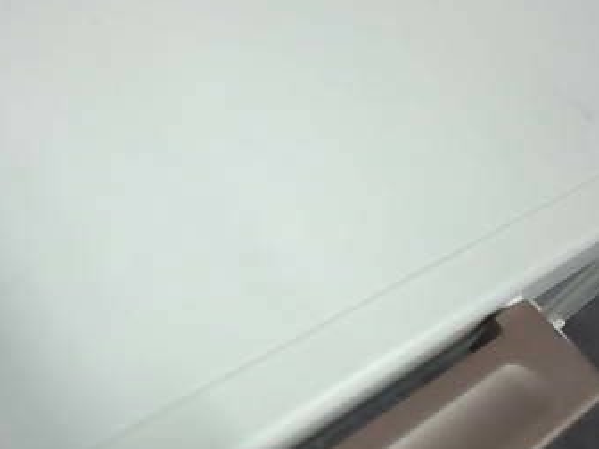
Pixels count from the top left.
How far off is the spot at (348, 166) from whoever took this picture?
Answer: 16.6 centimetres
Which is farther out, the spot at (350, 298) or the spot at (489, 73)?
Answer: the spot at (489, 73)
Along the viewing direction, how far away is the spot at (523, 127)?
Answer: 19.5 centimetres
Please determine how far apart the spot at (348, 166) and the handle at (464, 439) are.
Answer: 5.8 centimetres
I'm trying to tell which is farther from the camera, the spot at (81, 114) or the spot at (155, 341).
Answer: the spot at (81, 114)
I'd like the distance from the camera to the spot at (168, 353).
Answer: 12.7 centimetres
Give me the depth of the handle at (464, 439).
Answer: 14.7 centimetres
